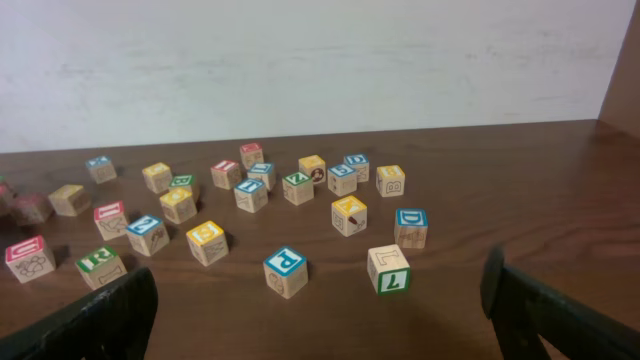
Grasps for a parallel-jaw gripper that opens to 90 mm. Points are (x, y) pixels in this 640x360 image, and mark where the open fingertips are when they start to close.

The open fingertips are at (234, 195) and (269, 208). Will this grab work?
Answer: Yes

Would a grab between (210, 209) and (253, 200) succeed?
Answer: No

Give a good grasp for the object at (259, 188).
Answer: [[229, 205], [275, 196]]

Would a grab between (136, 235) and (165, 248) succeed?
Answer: Yes

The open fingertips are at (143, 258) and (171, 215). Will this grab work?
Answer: No

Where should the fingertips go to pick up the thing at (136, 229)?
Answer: [[120, 240], [180, 242]]

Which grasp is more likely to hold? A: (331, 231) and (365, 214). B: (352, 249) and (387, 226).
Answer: A

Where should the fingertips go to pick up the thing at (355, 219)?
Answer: [[335, 236], [371, 216]]

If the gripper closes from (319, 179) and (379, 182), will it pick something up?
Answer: No

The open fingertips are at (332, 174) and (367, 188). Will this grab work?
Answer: Yes

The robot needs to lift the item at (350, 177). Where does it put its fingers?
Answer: [[332, 194], [372, 170]]

